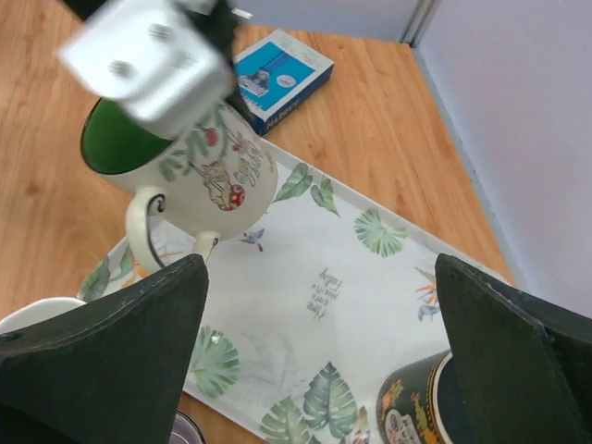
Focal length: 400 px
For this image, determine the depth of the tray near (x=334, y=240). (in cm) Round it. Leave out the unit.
50
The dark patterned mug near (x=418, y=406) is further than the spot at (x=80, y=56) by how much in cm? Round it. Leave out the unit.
17
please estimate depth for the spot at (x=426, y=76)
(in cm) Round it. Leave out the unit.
73
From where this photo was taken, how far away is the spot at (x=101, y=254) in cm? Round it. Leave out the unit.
44
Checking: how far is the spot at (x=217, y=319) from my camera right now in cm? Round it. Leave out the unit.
42
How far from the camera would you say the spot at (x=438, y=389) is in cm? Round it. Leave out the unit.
31
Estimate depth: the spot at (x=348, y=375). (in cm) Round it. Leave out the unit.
41
